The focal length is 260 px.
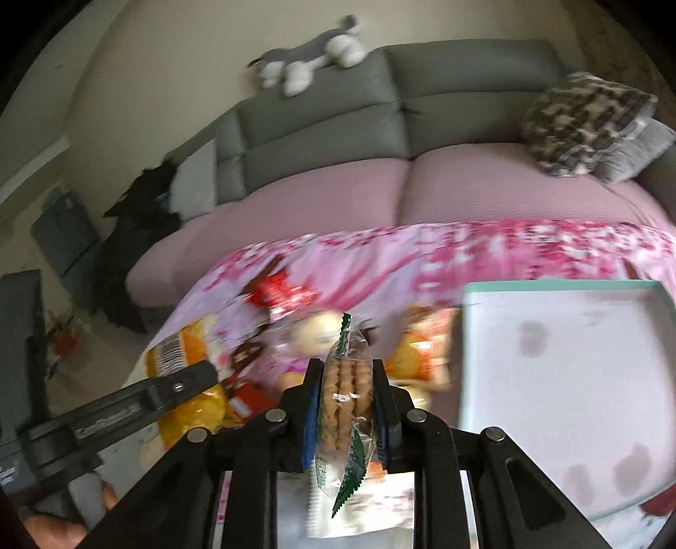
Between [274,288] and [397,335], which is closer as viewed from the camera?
[397,335]

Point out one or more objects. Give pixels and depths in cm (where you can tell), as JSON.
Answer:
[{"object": "plush dog", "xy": [312, 55]}, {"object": "patterned cushion", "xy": [582, 123]}, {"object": "clear biscuit packet", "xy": [344, 405]}, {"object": "yellow packet", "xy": [198, 405], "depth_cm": 13.8}]

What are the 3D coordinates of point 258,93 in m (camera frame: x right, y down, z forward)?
(-0.449, -1.094, 1.009)

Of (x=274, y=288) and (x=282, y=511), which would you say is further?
(x=274, y=288)

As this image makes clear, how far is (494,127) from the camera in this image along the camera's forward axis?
25.05 inches

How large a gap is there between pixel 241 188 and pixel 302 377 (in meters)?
1.190

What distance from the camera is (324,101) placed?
836 millimetres

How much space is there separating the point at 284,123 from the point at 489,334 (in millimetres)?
1151

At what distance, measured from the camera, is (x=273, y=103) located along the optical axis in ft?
2.953

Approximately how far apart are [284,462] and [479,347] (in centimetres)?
21.1

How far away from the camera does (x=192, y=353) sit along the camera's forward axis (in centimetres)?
16.0

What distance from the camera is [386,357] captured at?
24.8 cm

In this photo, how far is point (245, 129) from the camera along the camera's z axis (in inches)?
40.87

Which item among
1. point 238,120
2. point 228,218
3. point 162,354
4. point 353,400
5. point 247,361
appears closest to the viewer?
point 353,400

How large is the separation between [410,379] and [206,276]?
478 mm

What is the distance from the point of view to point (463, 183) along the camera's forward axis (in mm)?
473

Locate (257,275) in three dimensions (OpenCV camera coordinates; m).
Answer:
(-0.146, -0.039, 0.429)

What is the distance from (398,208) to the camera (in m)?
0.562
